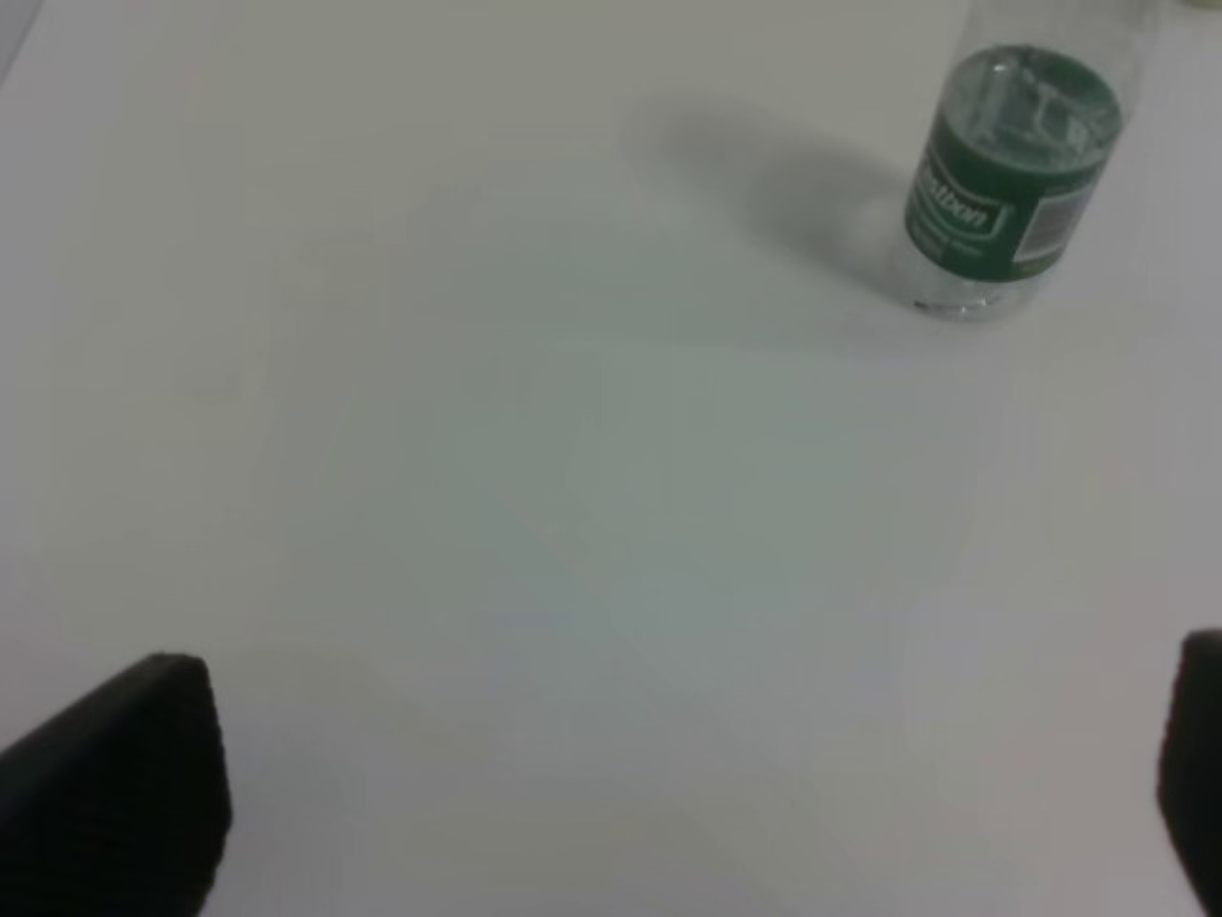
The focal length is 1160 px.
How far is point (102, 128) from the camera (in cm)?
48.0
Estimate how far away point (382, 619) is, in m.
0.342
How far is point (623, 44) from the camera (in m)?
0.518
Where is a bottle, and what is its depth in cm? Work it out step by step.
Pixel: (1045, 75)
Edge pixels: (934, 121), (1100, 174)
Size in the image = √((1100 − 934)² + (174 − 121)²) = 174 px
Actual size ≈ 5.2 cm
Depth = focal length × actual size / size in the image = 1160 × 5.2 / 174 = 34.7 cm
